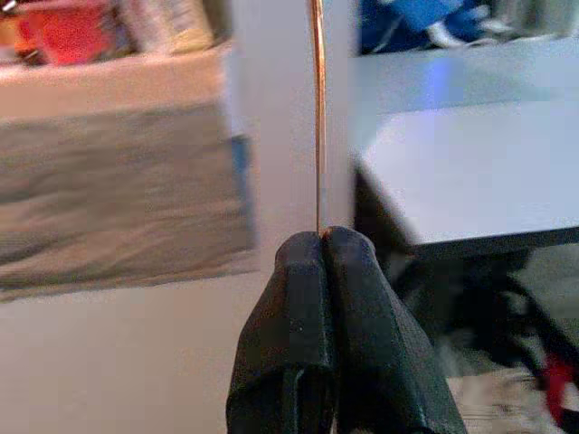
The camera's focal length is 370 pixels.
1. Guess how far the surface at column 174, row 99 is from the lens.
Roughly 30.2 cm.
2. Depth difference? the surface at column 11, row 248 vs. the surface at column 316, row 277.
28.9 cm.
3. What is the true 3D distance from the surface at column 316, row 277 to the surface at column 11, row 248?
Around 40.8 cm.
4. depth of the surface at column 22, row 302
Roughly 42.0 cm.
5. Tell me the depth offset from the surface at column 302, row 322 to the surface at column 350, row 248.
That's about 2.1 cm.
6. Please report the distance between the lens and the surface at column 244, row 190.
Around 34.8 cm.
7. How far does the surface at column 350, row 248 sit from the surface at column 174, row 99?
I get 26.6 cm.
